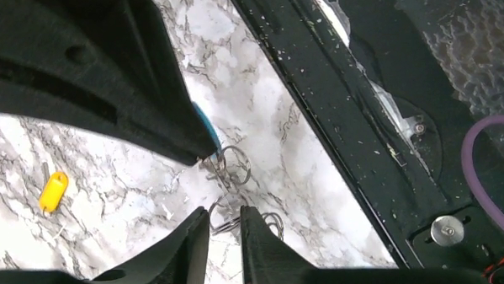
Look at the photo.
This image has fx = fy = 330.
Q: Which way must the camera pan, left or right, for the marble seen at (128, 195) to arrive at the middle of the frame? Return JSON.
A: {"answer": "left"}
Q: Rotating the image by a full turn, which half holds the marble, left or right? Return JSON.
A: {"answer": "left"}
